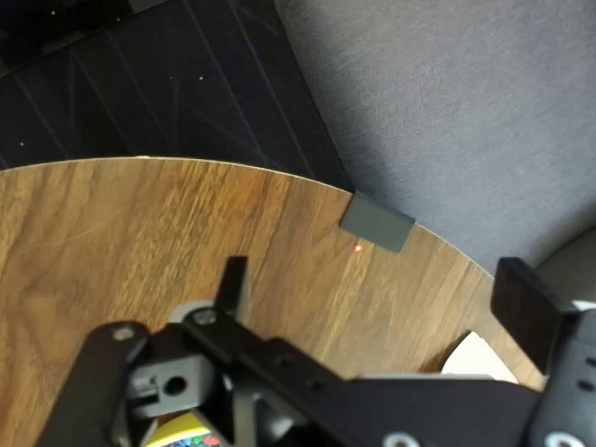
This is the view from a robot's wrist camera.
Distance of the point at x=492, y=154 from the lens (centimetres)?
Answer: 105.3 centimetres.
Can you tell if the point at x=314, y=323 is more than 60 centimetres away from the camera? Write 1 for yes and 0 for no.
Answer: 0
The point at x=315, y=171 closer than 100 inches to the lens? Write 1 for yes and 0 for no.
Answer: 1
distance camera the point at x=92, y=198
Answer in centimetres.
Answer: 27.1 centimetres.
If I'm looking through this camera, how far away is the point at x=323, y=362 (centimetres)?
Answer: 32.7 centimetres.
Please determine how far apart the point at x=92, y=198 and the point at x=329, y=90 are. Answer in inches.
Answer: 33.8 inches.
